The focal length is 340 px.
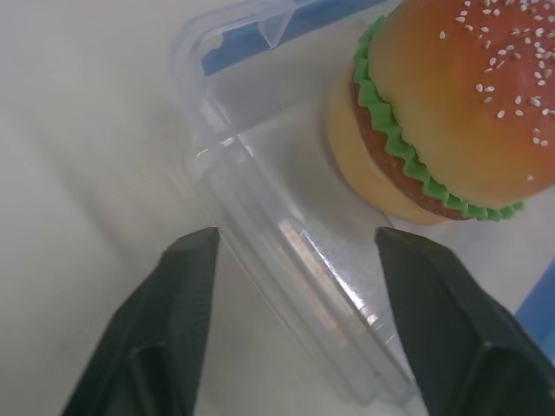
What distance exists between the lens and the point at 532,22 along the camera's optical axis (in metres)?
0.122

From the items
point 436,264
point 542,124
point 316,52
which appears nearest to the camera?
point 436,264

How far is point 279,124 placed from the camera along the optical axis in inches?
6.57

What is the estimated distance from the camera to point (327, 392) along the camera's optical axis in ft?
0.443

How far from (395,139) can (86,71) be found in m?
0.133

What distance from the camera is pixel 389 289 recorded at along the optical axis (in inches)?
3.73

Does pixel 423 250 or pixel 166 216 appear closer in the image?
pixel 423 250

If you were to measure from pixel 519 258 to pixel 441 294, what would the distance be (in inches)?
6.21

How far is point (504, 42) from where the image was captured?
0.380 feet

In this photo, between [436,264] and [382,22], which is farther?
[382,22]

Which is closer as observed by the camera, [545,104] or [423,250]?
[423,250]

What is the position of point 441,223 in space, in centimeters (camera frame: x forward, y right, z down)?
(17.9, 8.6, 0.7)

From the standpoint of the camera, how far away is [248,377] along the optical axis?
0.413 feet

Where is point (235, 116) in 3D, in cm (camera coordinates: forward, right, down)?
(16.1, -2.0, -4.4)

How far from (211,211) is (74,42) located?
9.6 cm

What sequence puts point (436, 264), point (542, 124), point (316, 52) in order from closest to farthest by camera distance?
point (436, 264)
point (542, 124)
point (316, 52)

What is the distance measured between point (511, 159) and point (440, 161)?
23 mm

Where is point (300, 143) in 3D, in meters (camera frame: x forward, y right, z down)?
(0.167, 0.011, -0.032)

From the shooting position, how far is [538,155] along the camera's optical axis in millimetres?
114

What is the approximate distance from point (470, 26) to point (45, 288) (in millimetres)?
172

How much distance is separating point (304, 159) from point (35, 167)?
0.368 ft

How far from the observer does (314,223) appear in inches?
6.25

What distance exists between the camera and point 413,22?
4.97 inches
